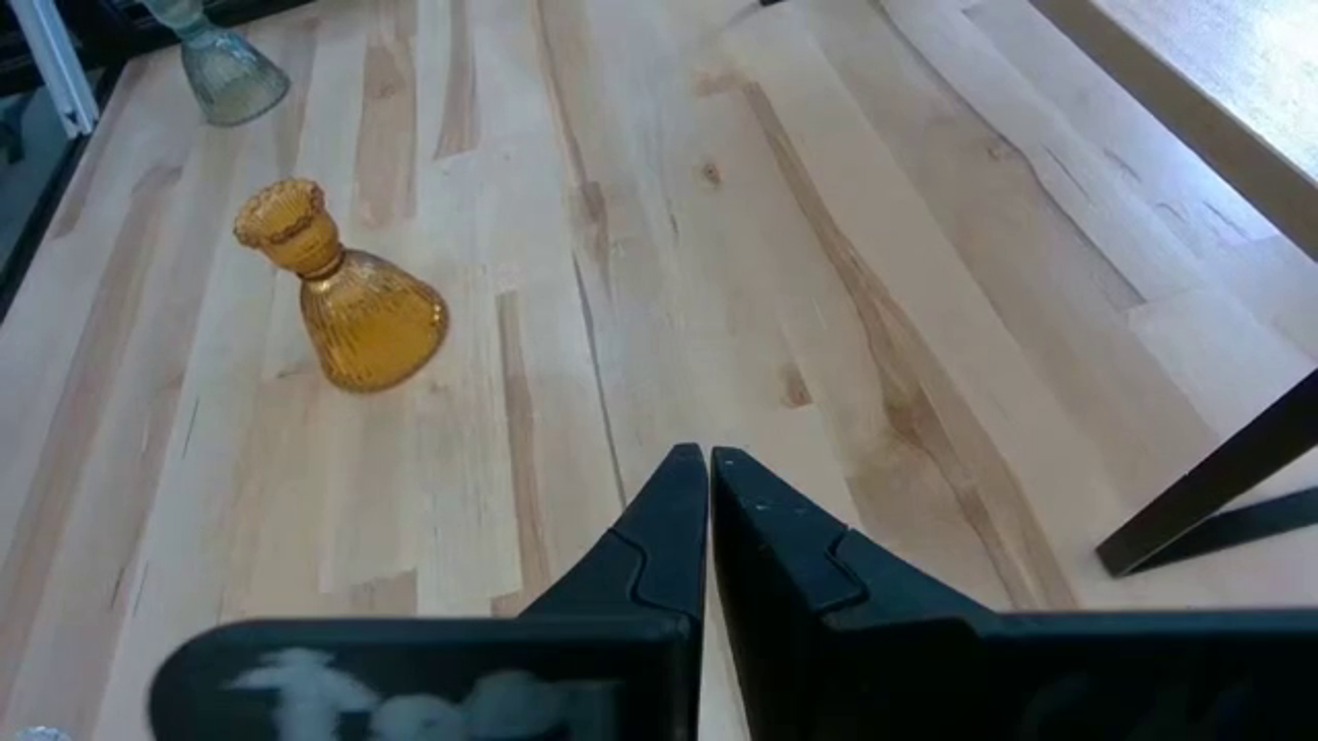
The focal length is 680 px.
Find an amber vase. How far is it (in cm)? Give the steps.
Position in the image: (373, 311)
Opposite edges: (250, 203), (416, 369)
Apparent size = √((416 - 250)² + (369 - 203)²) = 235 px
Actual size ≈ 10.0 cm
Depth = focal length · actual size / apparent size = 680 · 10.0 / 235 = 28.9 cm
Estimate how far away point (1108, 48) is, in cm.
16.0
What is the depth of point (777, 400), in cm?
28.3
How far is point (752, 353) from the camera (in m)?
0.299
